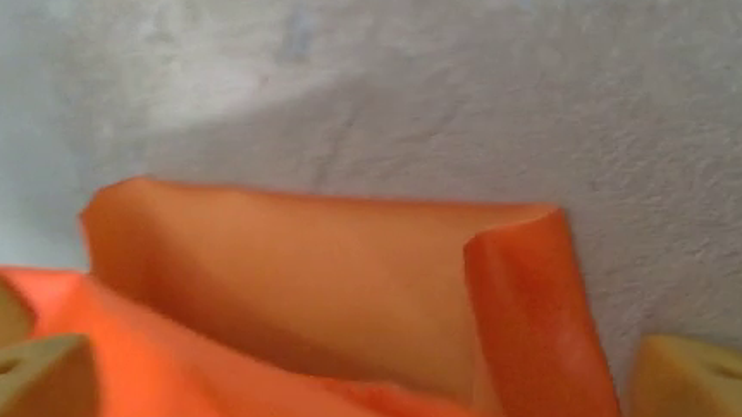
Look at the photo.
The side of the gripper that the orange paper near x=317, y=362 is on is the left.
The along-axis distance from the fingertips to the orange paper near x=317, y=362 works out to 3.3 centimetres.
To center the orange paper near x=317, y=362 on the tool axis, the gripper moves 1.0 centimetres left and 3.4 centimetres down.
